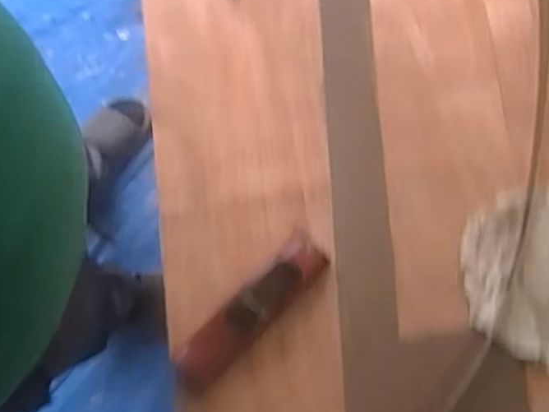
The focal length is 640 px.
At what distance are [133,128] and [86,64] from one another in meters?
0.206

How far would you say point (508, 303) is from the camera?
68.3 centimetres

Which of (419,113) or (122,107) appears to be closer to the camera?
(419,113)

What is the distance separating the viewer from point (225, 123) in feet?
2.348

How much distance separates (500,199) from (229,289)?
0.310m

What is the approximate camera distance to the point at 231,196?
27.54 inches

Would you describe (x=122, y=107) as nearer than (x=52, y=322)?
No

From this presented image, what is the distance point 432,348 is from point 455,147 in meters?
0.224

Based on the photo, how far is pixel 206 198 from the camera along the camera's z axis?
701mm

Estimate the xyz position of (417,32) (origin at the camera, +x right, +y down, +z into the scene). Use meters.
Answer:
(0.171, -0.208, 0.760)

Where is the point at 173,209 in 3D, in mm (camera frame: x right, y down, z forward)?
(-110, 3, 697)

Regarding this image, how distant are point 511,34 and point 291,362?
457 millimetres

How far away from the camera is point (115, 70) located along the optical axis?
54.59 inches

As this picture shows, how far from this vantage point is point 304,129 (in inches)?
28.12

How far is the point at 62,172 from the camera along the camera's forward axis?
13.89 inches

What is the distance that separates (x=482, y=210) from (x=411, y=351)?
0.566 ft

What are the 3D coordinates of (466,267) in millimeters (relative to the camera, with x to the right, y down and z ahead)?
(207, 66, 694)

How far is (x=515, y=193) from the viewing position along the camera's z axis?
0.699 metres

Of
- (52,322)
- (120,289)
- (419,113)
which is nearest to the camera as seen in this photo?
(52,322)

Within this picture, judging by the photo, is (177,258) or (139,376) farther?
(139,376)

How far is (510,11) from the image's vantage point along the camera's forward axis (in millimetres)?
758

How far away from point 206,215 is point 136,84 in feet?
2.556

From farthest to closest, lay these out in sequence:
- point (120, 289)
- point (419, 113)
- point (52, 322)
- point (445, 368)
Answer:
point (120, 289)
point (419, 113)
point (445, 368)
point (52, 322)
